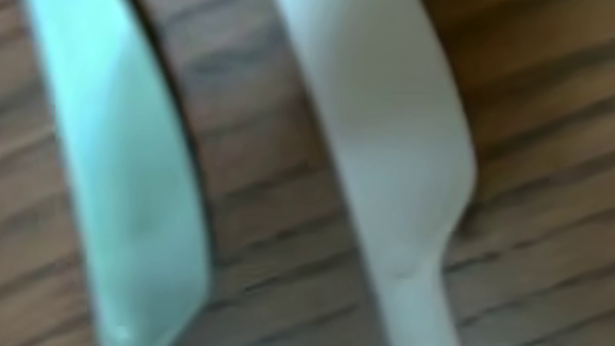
### distance camera the white plastic knife at (358, 86)
10.8cm

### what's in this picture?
a blurry close-up of a mint green plastic knife and a whitish plastic knife lying on a wood-grain surface.

### How far away from the viewer does point (109, 60) sit?
10.5cm

### Does point (362, 12) sit beyond the 7.8cm mark from the camera?
Yes

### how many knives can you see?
two

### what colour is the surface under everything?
brown

### need distance the white plastic knife at (358, 86) to point (109, 60)
4.2cm

